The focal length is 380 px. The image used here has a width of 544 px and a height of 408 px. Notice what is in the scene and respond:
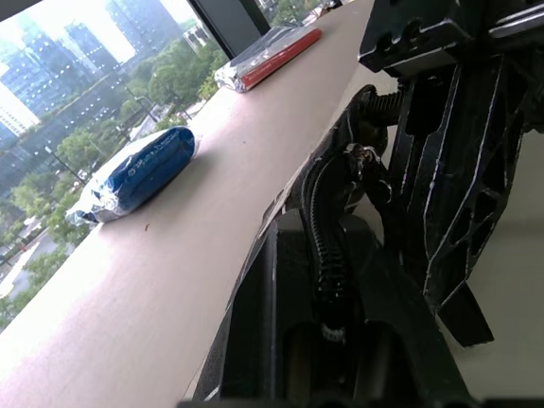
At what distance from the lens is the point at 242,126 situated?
473mm

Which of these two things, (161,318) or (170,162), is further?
(170,162)

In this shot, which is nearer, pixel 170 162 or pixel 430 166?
pixel 430 166

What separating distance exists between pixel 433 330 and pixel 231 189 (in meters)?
0.311

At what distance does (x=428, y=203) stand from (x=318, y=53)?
456 mm

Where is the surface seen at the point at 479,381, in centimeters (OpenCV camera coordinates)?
(7.0, 6.0, 12.3)

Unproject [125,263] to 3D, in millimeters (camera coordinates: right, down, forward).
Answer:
(-149, 61, 384)

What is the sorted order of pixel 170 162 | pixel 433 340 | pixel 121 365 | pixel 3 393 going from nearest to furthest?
pixel 433 340
pixel 121 365
pixel 3 393
pixel 170 162

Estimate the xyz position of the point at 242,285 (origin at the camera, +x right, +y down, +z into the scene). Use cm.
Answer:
(-0.6, 1.5, 7.1)

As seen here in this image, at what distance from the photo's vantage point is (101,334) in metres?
0.307

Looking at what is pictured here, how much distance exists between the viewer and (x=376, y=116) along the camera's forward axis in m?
0.129

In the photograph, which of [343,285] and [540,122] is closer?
[343,285]

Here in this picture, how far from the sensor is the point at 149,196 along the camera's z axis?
465 millimetres

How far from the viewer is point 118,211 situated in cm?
45.7

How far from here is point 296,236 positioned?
0.080 m

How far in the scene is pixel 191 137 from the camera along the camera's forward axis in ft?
1.540

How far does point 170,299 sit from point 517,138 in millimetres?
250

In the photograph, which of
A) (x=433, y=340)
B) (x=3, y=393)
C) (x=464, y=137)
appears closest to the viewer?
(x=433, y=340)

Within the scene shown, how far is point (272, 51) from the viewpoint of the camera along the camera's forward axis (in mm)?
570

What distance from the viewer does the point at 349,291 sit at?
66mm

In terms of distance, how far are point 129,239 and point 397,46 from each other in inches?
14.95

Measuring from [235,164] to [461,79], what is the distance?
309 mm
